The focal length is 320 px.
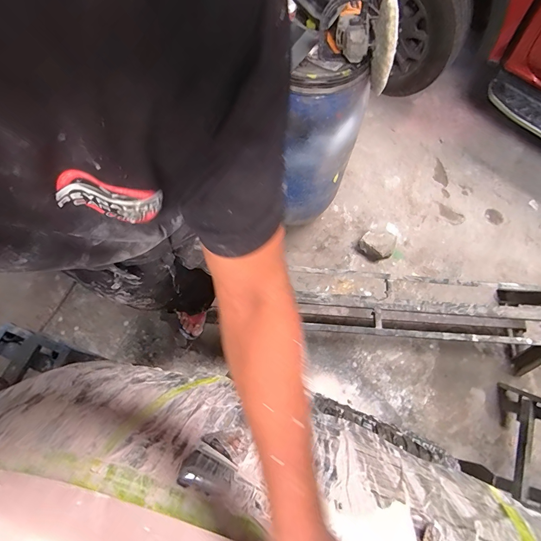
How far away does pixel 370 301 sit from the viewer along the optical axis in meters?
1.30

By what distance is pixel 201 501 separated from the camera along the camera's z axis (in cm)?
38.8

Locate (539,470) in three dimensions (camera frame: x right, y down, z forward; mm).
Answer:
(1152, 856, 1337)

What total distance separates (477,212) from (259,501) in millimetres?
1919

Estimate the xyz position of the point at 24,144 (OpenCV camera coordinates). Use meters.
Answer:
(-0.131, -0.067, 0.176)

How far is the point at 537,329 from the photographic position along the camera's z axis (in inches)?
58.93

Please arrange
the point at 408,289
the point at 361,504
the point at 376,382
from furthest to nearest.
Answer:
the point at 408,289, the point at 376,382, the point at 361,504

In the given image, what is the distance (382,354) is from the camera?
1544mm

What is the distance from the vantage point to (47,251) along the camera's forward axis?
320mm

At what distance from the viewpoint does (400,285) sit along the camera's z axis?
1.64 m

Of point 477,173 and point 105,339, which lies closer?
point 105,339

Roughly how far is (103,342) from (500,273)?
6.715ft

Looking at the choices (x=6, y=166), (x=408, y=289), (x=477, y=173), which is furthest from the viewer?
(x=477, y=173)

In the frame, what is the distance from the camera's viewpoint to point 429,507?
0.43 metres

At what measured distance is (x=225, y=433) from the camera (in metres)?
0.48

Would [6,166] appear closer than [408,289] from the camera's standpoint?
Yes

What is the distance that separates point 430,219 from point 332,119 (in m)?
1.04

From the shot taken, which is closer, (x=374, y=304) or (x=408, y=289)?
(x=374, y=304)

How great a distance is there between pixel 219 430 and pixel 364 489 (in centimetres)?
21.8

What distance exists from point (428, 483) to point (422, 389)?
3.653ft

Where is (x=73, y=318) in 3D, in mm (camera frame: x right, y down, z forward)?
(-966, 236, 1629)

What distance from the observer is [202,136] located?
7.38 inches

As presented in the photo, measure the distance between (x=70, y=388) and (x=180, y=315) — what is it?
63.6 centimetres
